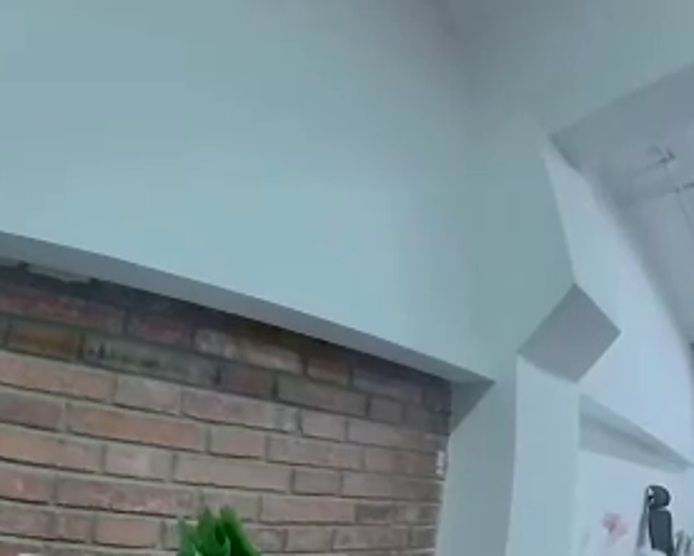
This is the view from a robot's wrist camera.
Input: What is the distance between the camera and the surface at (201, 229) in inches? Use a full sentence.
Output: From the viewpoint of this photo, the surface at (201, 229) is 21.5 inches away.
Input: How far back from the lens is the surface at (442, 519) in inches? Use a full sentence.
Output: From the viewpoint of this photo, the surface at (442, 519) is 33.7 inches away.
Input: From the viewpoint of this shot, is the surface at (38, 291) under 33 inches away? (yes/no)
Output: yes
Input: What's the camera's distance to the surface at (254, 417) in inches? Use a full sentence.
Output: From where the picture was taken, the surface at (254, 417) is about 24.9 inches away.
Input: How far into the scene is the surface at (164, 356), counting from the camera in inches? Use a full sentence.
Output: The scene depth at the surface at (164, 356) is 22.2 inches.
Input: Would you say the surface at (231, 529) sits under 8 inches away from the camera? (yes/no)
Output: no
Input: Would you say the surface at (179, 164) sits under 10 inches away from the camera? (yes/no)
Output: no
